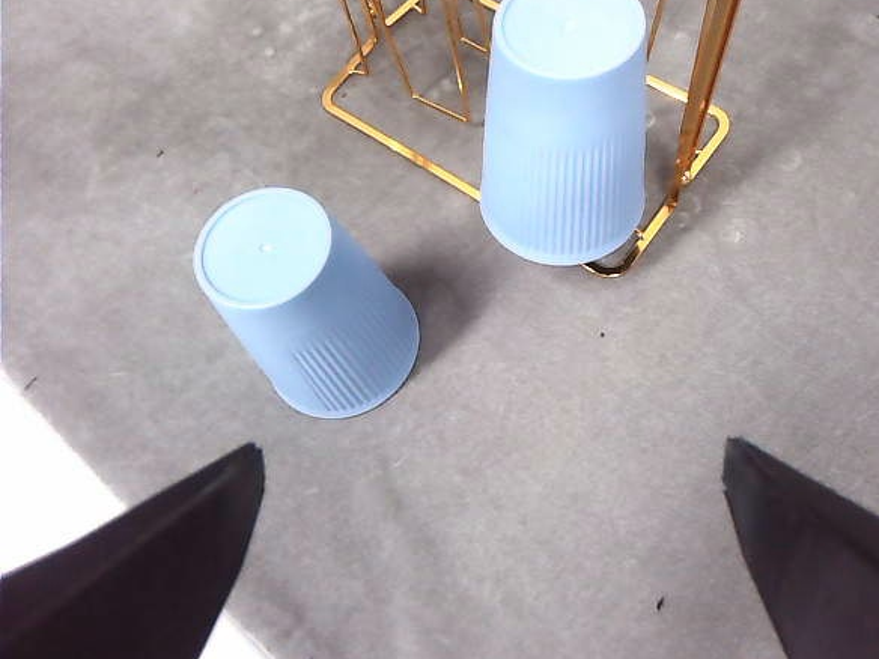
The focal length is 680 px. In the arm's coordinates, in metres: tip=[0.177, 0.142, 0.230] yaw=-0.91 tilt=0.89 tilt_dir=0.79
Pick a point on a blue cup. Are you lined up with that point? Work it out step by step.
Blue cup: at (295, 288)
Where the gripper would land if lowered straight down: (562, 592)
Offset right in the image ~ -0.091 m
Offset up in the image ~ 0.096 m
Image right, in the arm's axes = (cos(yaw), sin(yaw)) = (cos(-0.91), sin(-0.91)) = (0.614, -0.790)
Image up, in the arm's axes = (-sin(yaw), cos(yaw)) = (0.790, 0.614)
Move = offset right * image right + offset up * image up = -0.091 * (0.614, -0.790) + 0.096 * (0.790, 0.614) = (0.020, 0.131) m
Goal = tip + move = (0.177, 0.142) + (0.020, 0.131) = (0.197, 0.273) m
Length of the move = sqrt(0.020**2 + 0.131**2) = 0.133 m
Lined up (within 0.02 m)? 0.133 >= 0.02, so no
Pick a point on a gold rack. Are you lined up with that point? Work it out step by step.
Gold rack: at (717, 27)
Where the gripper would land if lowered straight down: (562, 592)
Offset right in the image ~ 0.078 m
Offset up in the image ~ 0.194 m
Image right, in the arm's axes = (cos(yaw), sin(yaw)) = (cos(-0.91), sin(-0.91)) = (0.614, -0.790)
Image up, in the arm's axes = (-sin(yaw), cos(yaw)) = (0.790, 0.614)
Move = offset right * image right + offset up * image up = 0.078 * (0.614, -0.790) + 0.194 * (0.790, 0.614) = (0.201, 0.057) m
Goal = tip + move = (0.177, 0.142) + (0.201, 0.057) = (0.378, 0.199) m
Length of the move = sqrt(0.201**2 + 0.057**2) = 0.209 m
Lined up (within 0.02 m)? 0.209 >= 0.02, so no
